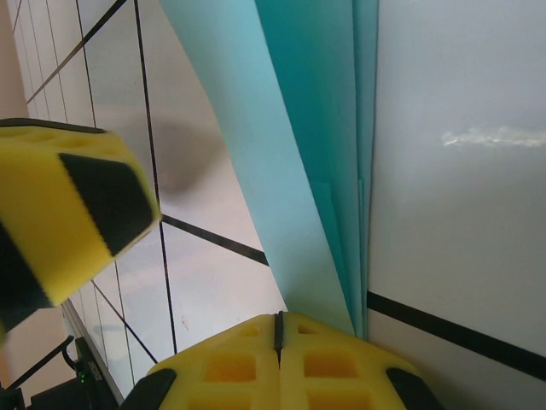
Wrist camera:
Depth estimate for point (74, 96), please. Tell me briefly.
I'd estimate 26.3 cm.
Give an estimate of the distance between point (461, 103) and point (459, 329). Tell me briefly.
The distance is about 3.9 cm.
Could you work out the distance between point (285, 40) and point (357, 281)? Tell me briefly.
Around 5.4 cm, point to point.
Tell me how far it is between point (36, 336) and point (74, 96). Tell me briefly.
Estimated: 57.2 cm.
